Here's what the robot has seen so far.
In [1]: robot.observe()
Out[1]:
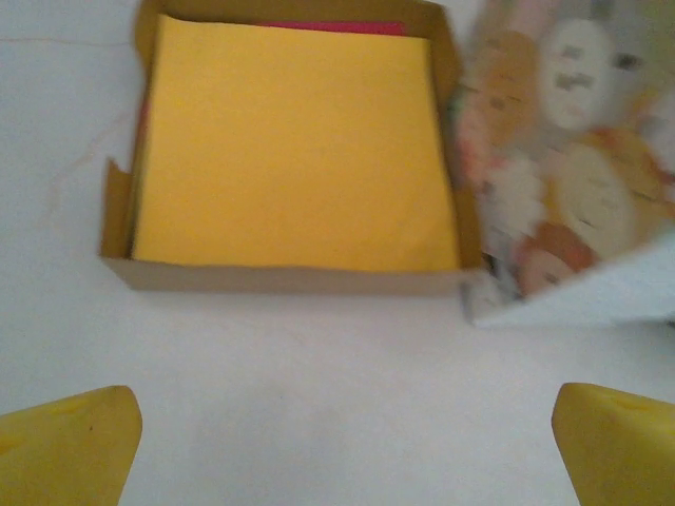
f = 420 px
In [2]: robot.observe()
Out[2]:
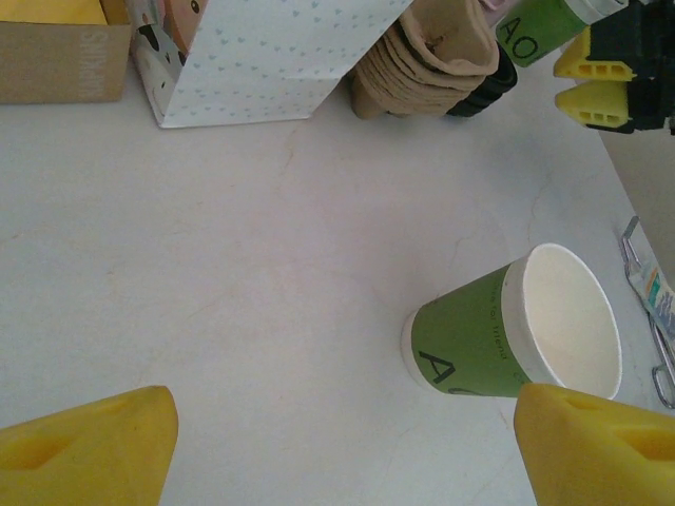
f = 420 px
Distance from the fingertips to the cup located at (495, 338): 15 cm.
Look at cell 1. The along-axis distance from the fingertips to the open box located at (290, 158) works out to 21 cm.
